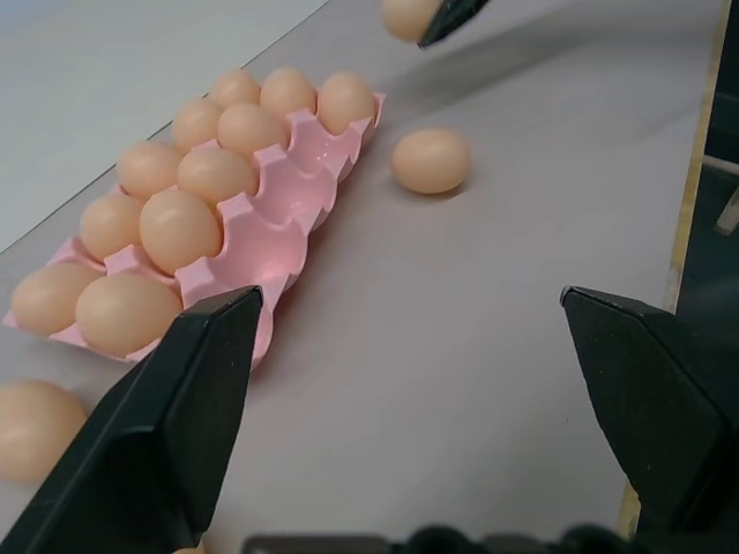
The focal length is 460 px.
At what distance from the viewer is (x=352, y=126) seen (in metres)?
0.279

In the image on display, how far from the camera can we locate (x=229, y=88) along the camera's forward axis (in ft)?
1.030

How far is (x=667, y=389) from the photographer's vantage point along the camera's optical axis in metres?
0.068

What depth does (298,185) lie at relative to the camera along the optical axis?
26.3 centimetres

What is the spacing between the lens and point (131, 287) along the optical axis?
0.664 feet

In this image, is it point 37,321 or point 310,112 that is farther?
point 310,112

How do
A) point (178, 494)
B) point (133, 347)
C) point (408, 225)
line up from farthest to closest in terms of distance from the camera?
1. point (408, 225)
2. point (133, 347)
3. point (178, 494)

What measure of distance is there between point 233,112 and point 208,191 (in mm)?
63

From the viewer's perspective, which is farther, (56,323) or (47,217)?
(47,217)

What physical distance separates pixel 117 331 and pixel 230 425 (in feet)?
0.463

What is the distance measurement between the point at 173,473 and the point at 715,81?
16.22 inches

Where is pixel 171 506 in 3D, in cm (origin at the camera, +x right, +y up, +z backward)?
(-2.8, -3.2, -6.4)

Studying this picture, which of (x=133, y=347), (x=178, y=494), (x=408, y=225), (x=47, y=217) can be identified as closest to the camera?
(x=178, y=494)

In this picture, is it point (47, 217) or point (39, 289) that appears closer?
point (39, 289)

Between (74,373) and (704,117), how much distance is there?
0.405 meters

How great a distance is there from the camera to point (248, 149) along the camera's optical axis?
268mm

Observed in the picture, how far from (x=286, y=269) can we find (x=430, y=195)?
100mm

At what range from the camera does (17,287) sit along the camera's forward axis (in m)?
0.207

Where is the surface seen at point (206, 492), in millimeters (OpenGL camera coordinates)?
(-25, -33, -70)

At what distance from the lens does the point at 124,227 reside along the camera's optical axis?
22.9 centimetres

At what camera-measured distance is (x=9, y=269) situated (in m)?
0.280

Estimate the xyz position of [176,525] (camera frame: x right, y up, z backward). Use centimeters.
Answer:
(-2.8, -3.6, -6.5)

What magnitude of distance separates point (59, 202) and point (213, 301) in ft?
1.008
